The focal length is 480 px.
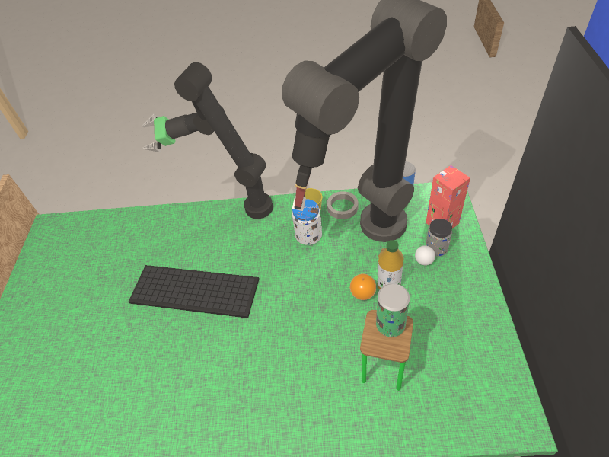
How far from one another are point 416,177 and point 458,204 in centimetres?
137.0

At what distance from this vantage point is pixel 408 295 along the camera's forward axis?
1.004 metres

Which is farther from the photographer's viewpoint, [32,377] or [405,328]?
[32,377]

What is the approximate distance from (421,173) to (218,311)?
5.764ft

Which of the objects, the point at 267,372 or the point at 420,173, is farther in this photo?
the point at 420,173

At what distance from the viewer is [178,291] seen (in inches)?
54.97

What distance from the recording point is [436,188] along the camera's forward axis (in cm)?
136.8

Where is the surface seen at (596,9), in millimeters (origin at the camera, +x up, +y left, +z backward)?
(909, -1213, -2013)

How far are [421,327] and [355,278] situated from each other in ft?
0.701

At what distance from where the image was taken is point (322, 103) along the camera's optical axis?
3.032 ft

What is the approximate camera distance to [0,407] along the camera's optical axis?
48.60 inches

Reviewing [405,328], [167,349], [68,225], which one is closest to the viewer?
[405,328]

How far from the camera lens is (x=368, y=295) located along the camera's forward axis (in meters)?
1.306

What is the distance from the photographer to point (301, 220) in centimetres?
139.9

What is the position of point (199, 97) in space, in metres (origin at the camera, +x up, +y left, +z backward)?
(0.345, 0.276, -1.279)

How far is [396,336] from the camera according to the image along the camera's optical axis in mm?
1073

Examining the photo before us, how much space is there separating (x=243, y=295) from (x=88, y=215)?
0.665m
